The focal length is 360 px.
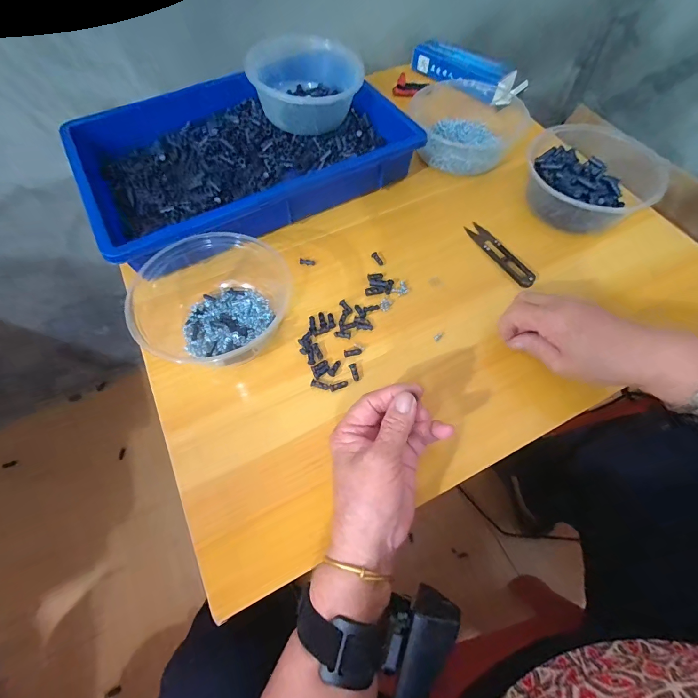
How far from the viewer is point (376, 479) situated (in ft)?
0.77

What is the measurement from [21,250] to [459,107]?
2.450 ft

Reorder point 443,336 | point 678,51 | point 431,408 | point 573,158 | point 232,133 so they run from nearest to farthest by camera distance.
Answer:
point 431,408 < point 443,336 < point 573,158 < point 232,133 < point 678,51

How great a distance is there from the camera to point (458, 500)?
2.445 ft

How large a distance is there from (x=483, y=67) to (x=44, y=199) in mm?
688

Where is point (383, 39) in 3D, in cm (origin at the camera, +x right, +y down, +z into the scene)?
(8.9, -79.8, 93.0)

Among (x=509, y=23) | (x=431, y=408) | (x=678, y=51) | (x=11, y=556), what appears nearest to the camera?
(x=431, y=408)

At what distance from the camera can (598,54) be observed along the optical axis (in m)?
0.79

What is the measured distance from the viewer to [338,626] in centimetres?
21.8

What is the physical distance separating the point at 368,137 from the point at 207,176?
0.22 meters

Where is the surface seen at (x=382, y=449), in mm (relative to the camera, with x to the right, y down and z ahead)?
(22, 67, 239)

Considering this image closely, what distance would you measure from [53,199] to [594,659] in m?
0.82

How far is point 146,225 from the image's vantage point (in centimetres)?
40.2

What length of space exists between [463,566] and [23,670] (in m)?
0.81

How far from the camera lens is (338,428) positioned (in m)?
0.27

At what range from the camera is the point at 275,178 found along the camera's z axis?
458mm

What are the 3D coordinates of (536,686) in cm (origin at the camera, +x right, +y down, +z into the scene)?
(12.8, 22.9, 24.5)

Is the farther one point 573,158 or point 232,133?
point 232,133

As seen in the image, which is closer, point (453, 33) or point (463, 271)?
point (463, 271)

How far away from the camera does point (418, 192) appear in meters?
0.46

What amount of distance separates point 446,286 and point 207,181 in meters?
0.31

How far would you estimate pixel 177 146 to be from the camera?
474 millimetres

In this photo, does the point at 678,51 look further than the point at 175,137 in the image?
Yes
